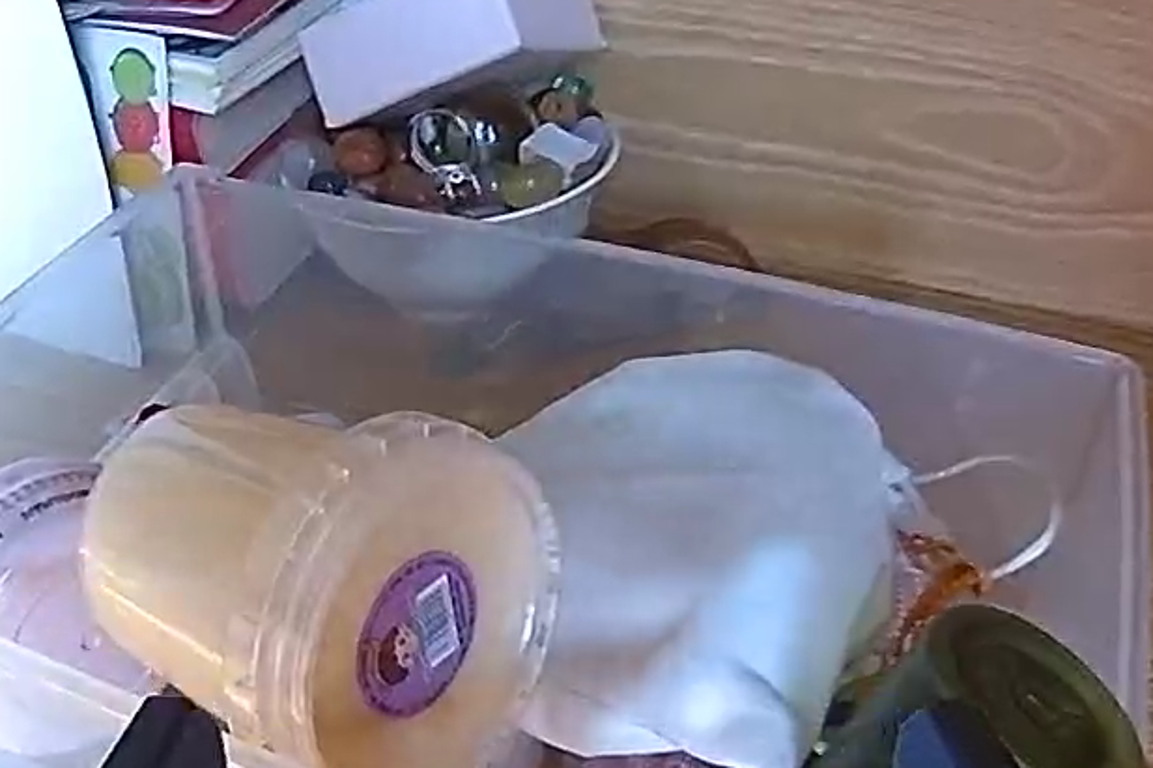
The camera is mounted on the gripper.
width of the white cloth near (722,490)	5.8 cm.
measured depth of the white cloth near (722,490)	20.1 cm.
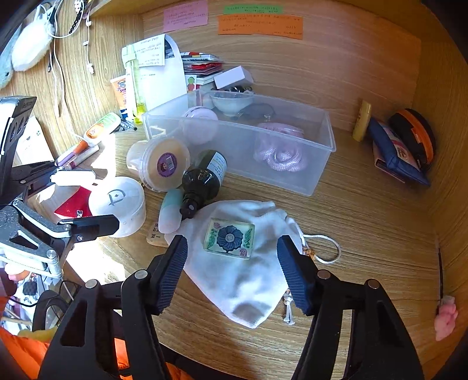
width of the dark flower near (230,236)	2.0 cm.
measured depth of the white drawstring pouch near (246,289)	11.1 cm.
